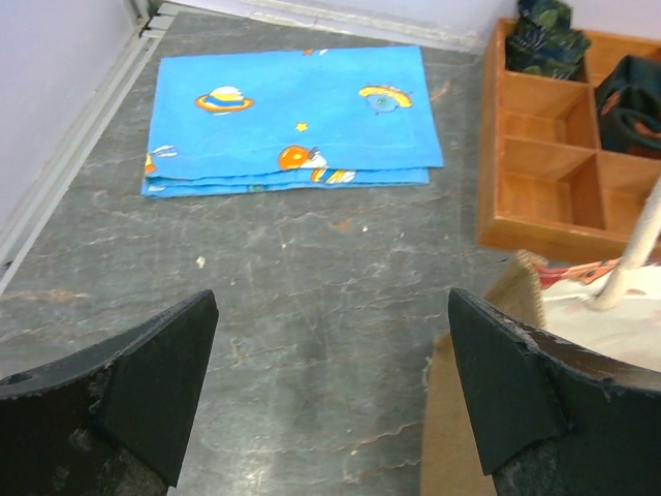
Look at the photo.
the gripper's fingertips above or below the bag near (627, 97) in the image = below
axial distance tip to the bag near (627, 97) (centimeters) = 25.6
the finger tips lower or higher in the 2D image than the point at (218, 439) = higher
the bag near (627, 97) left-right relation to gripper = right
